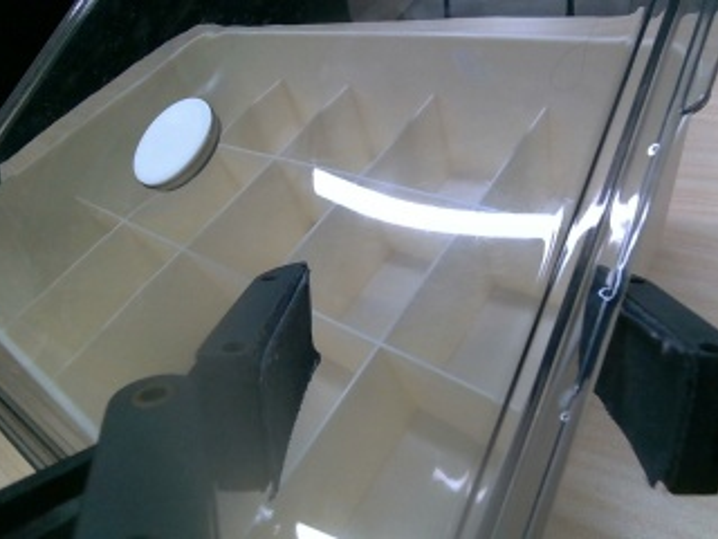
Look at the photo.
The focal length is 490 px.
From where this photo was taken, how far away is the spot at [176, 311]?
22.0 cm

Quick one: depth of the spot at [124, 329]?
20.7 cm

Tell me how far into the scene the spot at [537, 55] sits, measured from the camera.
18.6 cm

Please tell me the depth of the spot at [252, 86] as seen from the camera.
31.9 cm

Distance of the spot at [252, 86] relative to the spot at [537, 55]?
19.5 cm

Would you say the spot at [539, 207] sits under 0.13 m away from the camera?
nope

